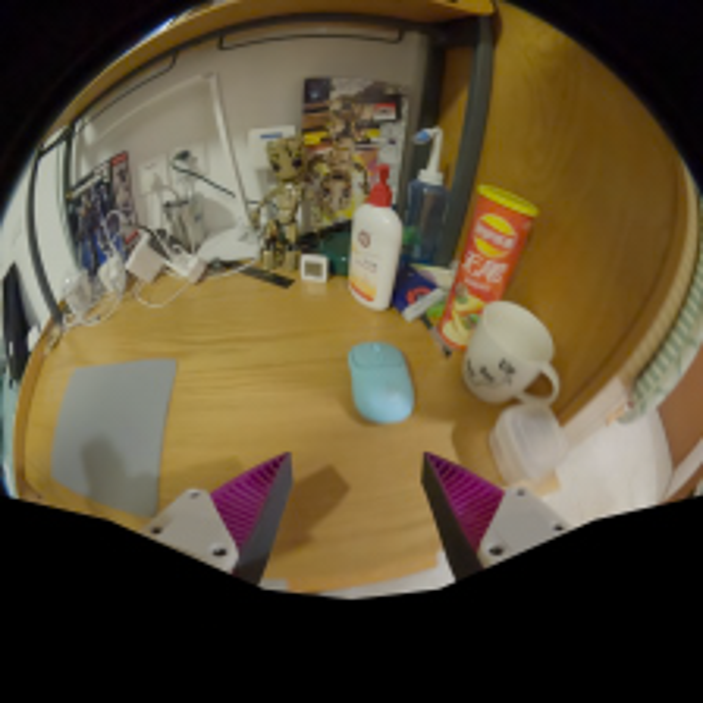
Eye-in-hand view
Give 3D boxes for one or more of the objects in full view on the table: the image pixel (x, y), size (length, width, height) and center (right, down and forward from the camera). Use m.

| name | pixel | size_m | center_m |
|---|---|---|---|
| clear plastic container | [528, 444] | [0.088, 0.084, 0.044] | [0.191, 0.104, 0.240] |

